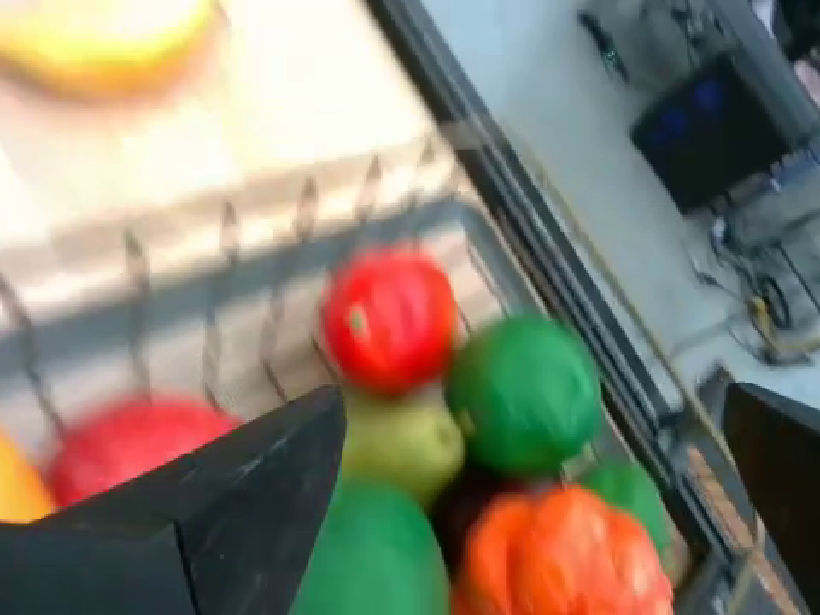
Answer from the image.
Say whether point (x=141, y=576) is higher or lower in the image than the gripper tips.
lower

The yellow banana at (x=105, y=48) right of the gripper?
no

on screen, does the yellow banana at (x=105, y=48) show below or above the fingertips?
above

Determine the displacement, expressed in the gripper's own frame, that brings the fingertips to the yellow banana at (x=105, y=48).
18.8 centimetres to the left, then 8.1 centimetres up, then 18.7 centimetres forward

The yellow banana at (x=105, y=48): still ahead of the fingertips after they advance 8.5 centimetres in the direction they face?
yes

